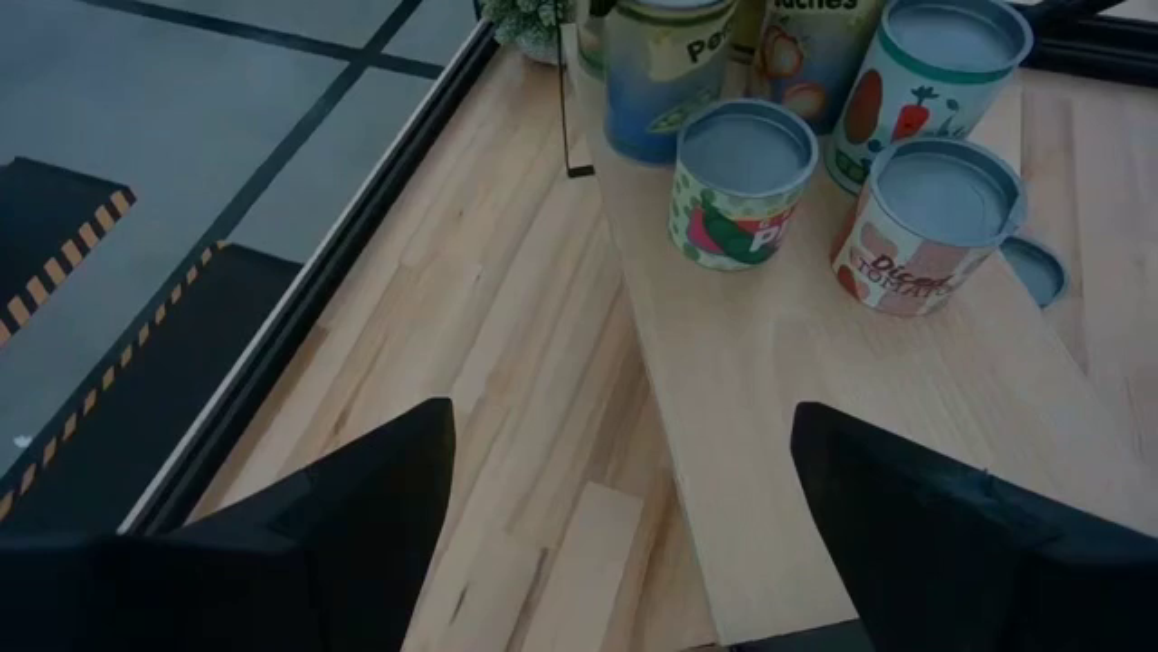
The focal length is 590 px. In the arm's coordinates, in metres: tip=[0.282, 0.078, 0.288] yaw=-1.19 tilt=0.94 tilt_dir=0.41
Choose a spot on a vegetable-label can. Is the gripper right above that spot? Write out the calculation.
Vegetable-label can: at (950, 46)
Spot straight below the gripper: (625, 635)
Gap right in the image ≈ 0.158 m
Gap up in the image ≈ 0.214 m
Image right, in the arm's axes = (cos(yaw), sin(yaw)) = (cos(-1.19), sin(-1.19)) = (0.372, -0.928)
Image up, in the arm's axes = (-sin(yaw), cos(yaw)) = (0.928, 0.372)
Move = gap right × image right + gap up × image up = 0.158 × (0.372, -0.928) + 0.214 × (0.928, 0.372) = (0.257, -0.067) m
New position = tip + move = (0.282, 0.078) + (0.257, -0.067) = (0.539, 0.011) m
Length of the move = √(0.257² + (-0.067)²) = 0.266 m
Lined up (within 0.02 m)? 0.266 ≥ 0.02, so no
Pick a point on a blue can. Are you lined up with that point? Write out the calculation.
Blue can: at (670, 35)
Spot straight below the gripper: (625, 635)
Gap right in the image ≈ 0.028 m
Gap up in the image ≈ 0.218 m
Image right, in the arm's axes = (cos(yaw), sin(yaw)) = (cos(-1.19), sin(-1.19)) = (0.372, -0.928)
Image up, in the arm's axes = (-sin(yaw), cos(yaw)) = (0.928, 0.372)
Move = gap right × image right + gap up × image up = 0.028 × (0.372, -0.928) + 0.218 × (0.928, 0.372) = (0.213, 0.055) m
New position = tip + move = (0.282, 0.078) + (0.213, 0.055) = (0.495, 0.133) m
Length of the move = √(0.213² + 0.055²) = 0.220 m
Lined up (within 0.02 m)? 0.220 ≥ 0.02, so no
